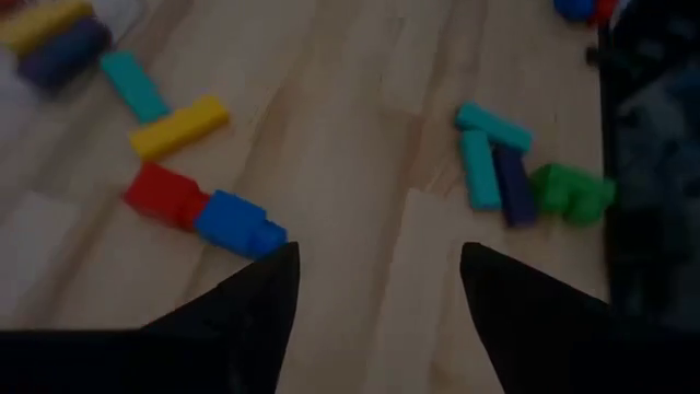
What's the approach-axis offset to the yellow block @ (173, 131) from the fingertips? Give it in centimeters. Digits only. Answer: 18.1
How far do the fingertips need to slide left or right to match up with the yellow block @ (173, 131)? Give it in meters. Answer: left by 0.151
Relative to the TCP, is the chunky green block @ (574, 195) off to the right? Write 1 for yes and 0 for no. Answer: 1
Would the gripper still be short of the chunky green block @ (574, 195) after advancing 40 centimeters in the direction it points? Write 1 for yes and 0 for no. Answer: 0
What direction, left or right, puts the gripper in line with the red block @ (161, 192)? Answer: left
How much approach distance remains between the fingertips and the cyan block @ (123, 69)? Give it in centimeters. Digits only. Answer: 21.2
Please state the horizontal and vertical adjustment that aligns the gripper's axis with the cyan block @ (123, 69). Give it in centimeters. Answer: left by 20.1, up by 5.8
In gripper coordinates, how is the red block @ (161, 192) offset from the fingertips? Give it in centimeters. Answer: left by 14.1, down by 2.2, forward by 13.1
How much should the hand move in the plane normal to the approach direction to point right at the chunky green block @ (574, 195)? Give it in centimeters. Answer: right by 18.7, down by 4.7
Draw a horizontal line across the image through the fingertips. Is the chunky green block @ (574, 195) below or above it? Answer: above
